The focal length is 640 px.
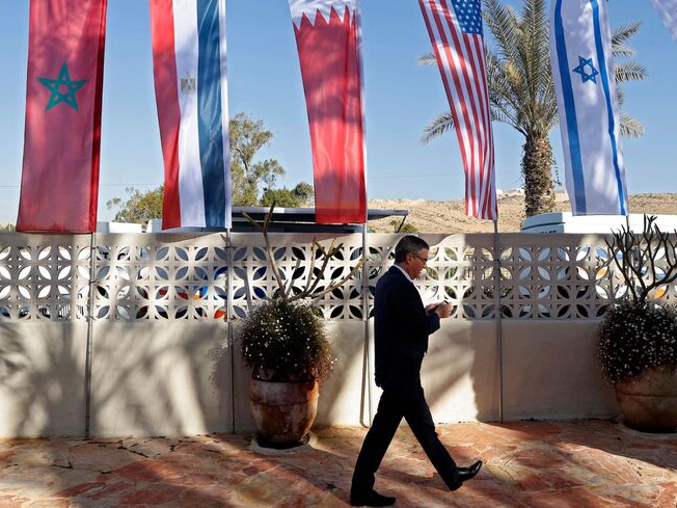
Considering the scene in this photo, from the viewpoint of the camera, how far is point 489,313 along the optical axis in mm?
7185

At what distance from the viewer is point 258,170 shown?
125 ft

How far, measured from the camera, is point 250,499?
191 inches

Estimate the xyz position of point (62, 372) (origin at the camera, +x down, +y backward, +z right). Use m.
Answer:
(1.20, -6.36, -2.79)

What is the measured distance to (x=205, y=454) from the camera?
590 cm

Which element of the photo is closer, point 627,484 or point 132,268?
point 627,484

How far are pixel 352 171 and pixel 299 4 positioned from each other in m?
1.83

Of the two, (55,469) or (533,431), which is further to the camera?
(533,431)

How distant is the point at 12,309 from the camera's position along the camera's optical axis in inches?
250

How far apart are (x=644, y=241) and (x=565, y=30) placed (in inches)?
98.1

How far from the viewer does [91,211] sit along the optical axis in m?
6.26

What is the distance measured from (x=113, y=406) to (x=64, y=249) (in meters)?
1.68

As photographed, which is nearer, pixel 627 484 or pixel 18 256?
pixel 627 484

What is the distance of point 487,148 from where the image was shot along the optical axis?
7.12 meters

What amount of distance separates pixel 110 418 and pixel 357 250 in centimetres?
307

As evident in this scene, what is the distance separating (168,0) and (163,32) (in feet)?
1.12

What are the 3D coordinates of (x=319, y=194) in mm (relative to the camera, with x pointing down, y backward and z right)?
(-609, -6624, -201)

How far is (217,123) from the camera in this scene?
6455 mm

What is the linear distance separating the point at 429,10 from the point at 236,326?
12.9ft

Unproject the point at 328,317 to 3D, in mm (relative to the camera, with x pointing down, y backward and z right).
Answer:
(659, -6691, -105)

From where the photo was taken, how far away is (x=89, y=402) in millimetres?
6374
